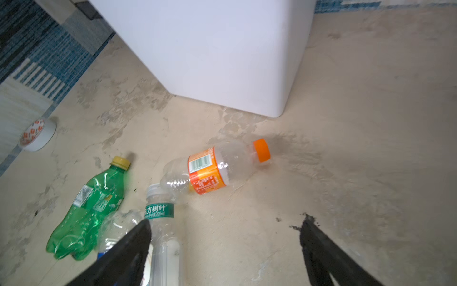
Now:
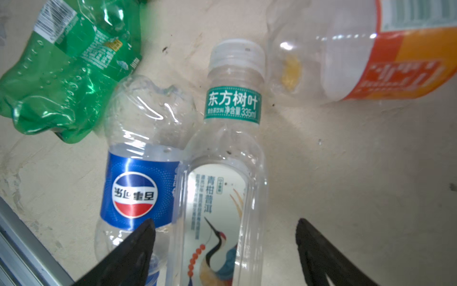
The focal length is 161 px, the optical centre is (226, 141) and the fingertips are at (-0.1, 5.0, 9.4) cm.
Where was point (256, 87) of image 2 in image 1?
[166, 200]
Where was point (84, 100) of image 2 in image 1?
[91, 231]
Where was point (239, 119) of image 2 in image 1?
[155, 218]
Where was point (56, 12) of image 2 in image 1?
[84, 192]
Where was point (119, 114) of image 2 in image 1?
[104, 233]
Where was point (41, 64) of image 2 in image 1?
[72, 218]
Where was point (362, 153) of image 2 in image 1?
[232, 215]
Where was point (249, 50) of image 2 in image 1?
[158, 186]
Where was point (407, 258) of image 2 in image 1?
[273, 275]
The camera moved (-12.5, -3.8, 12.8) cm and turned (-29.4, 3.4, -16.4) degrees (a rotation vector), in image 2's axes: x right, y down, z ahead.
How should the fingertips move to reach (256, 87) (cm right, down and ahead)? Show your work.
Match in image 1: (166, 200)
Lens distortion: small
With the camera's turn undone = (166, 200) rotated by (29.4, -3.4, 16.4) degrees = (154, 95)
Parallax in x = 154 − 256 = -102 px
Pixels from centre = 154 − 226 = -72 px
Depth = (focal length × move right − pixels from centre × move ahead) ÷ parallax = (161 × (-12.5) − (-72) × 12.8) ÷ (-102) = (-2012.5 − (-921.6)) ÷ (-102) = -1090.9 ÷ (-102) = 10.7 cm
Right of the camera ≈ 2.0 cm
Down from the camera ≈ -3.3 cm
Offset = (right, down, depth) − fingertips = (2.0, -3.3, 10.7) − (-0.1, 5.0, 9.4) = (2.1, -8.3, 1.3) cm
Between the fingers? no
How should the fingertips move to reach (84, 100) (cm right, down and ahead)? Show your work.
Match in image 1: (91, 231)
Lens distortion: small
With the camera's turn undone = (91, 231) rotated by (29.4, -3.4, 16.4) degrees = (78, 103)
Parallax in x = 78 − 84 = -6 px, too small to triangulate
Estimated depth ≈ 13.6 cm
Right of the camera ≈ -12.0 cm
Down from the camera ≈ -3.2 cm
Offset = (right, down, depth) − fingertips = (-12.0, -3.2, 13.6) − (-0.1, 5.0, 9.4) = (-11.9, -8.2, 4.2) cm
Between the fingers? no
